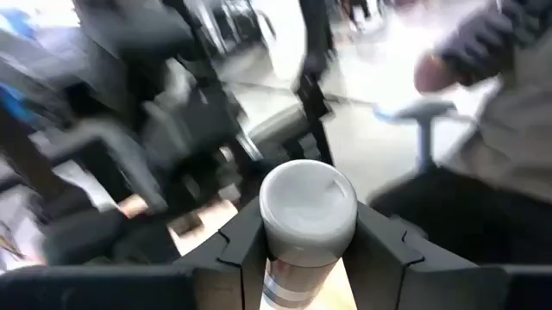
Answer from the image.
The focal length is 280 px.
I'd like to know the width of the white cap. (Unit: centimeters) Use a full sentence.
The white cap is roughly 2.8 cm across.

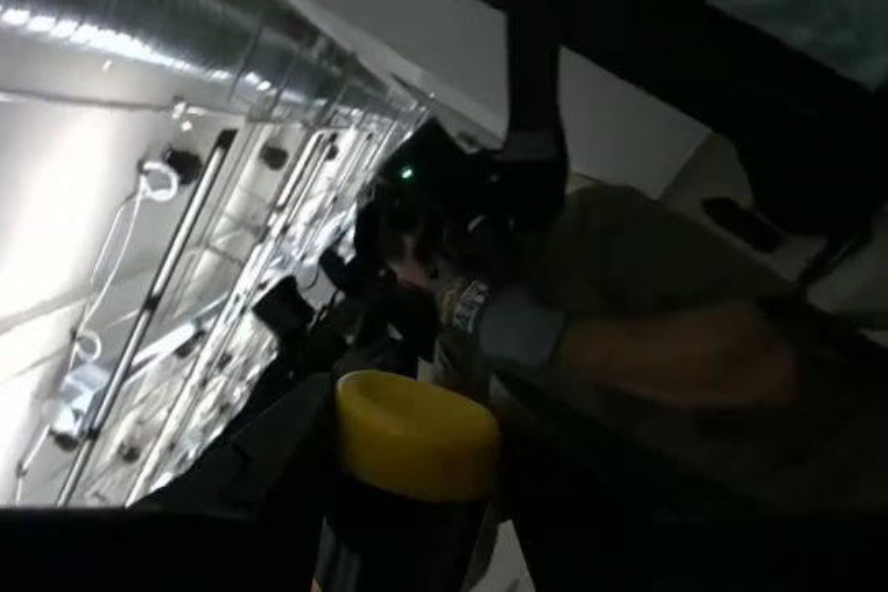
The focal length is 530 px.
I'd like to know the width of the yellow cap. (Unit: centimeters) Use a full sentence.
The yellow cap is roughly 2.7 cm across.

